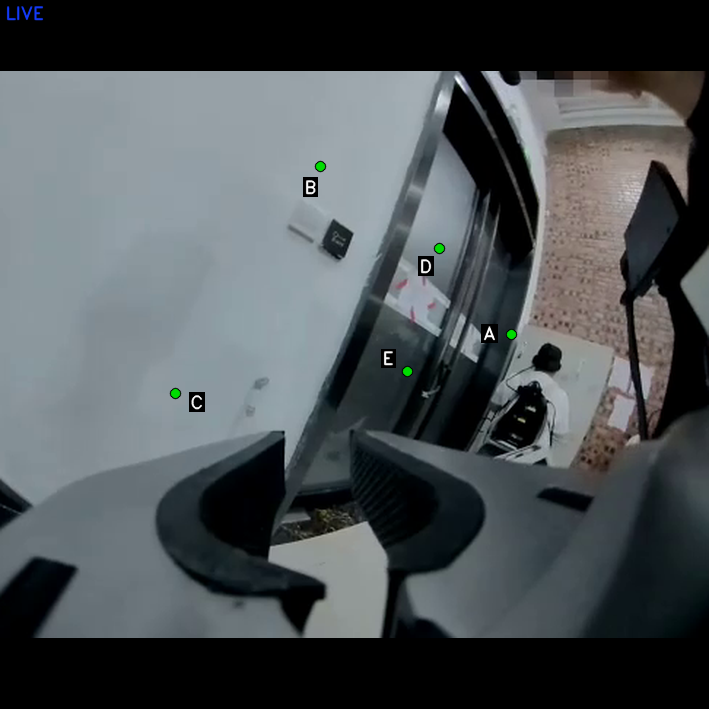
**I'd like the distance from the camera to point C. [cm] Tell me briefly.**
Maybe 42.4 centimeters.

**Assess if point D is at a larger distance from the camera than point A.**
no

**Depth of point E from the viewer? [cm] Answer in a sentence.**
Its depth is about 130.6 centimeters.

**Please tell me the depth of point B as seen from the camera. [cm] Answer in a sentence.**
That's 44.9 centimeters.

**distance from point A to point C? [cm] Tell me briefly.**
Roughly 251.9 centimeters.

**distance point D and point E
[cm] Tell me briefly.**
Roughly 72.4 centimeters.

